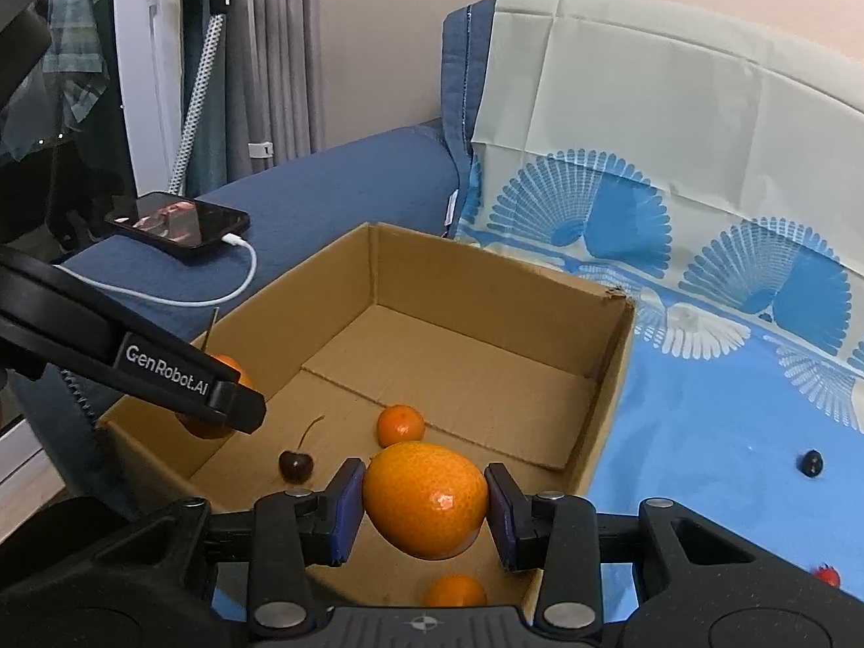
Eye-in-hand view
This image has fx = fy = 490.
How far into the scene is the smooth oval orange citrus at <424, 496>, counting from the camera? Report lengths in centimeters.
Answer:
Around 11.7 centimeters
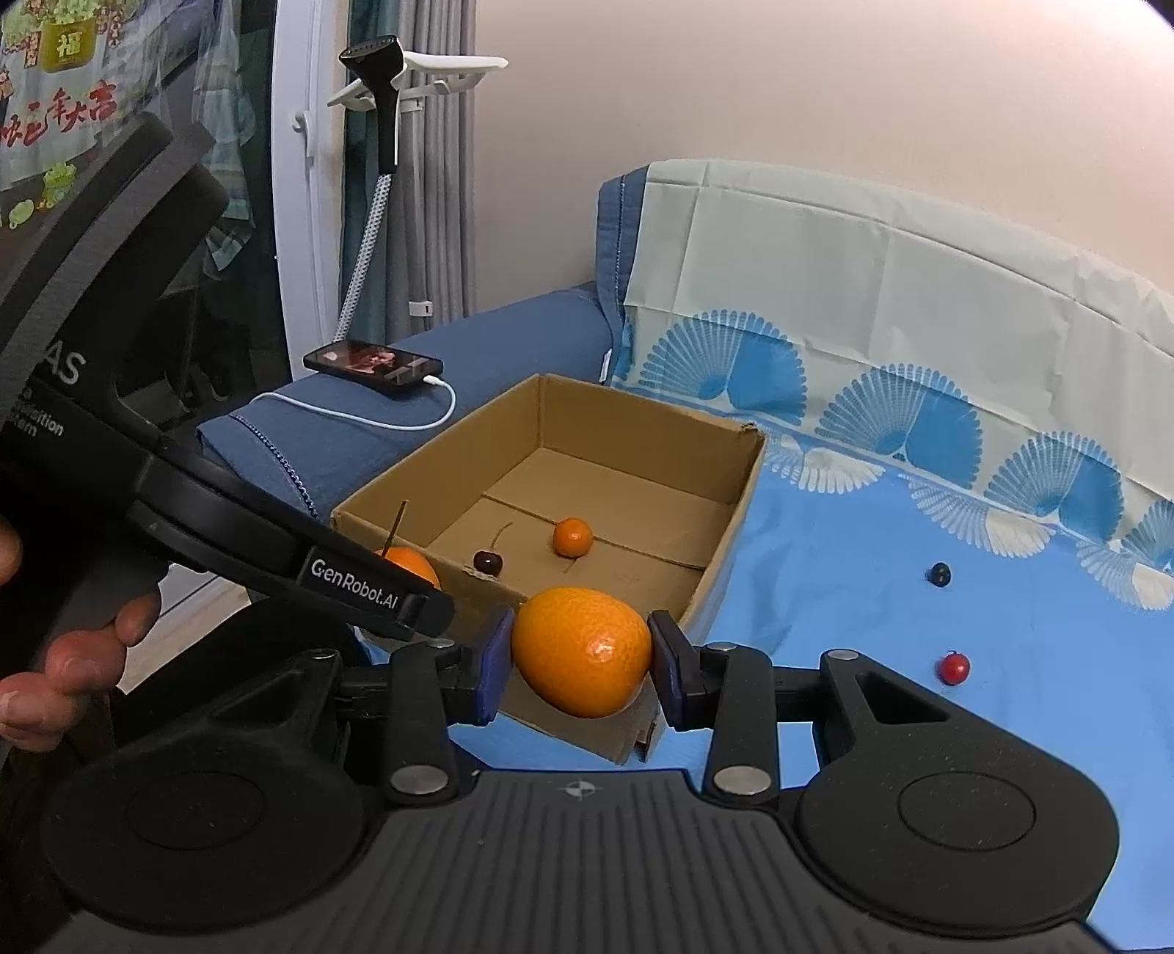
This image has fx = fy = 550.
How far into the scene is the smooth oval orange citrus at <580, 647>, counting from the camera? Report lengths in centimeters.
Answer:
Around 11.7 centimeters
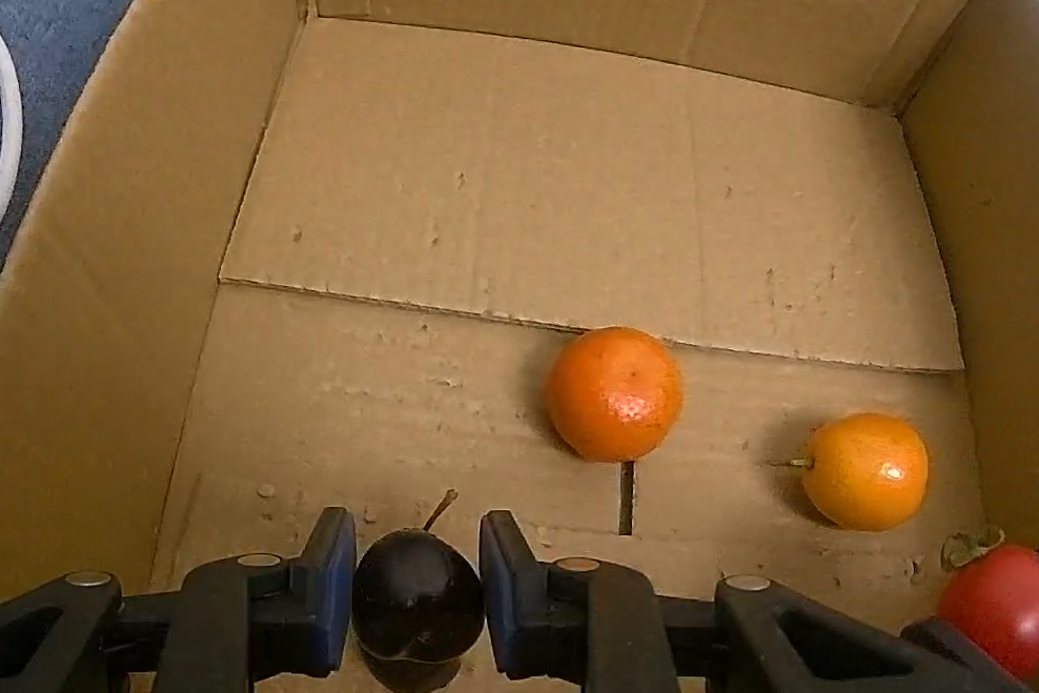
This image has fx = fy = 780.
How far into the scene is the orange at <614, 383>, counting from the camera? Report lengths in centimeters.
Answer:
Around 20.6 centimeters
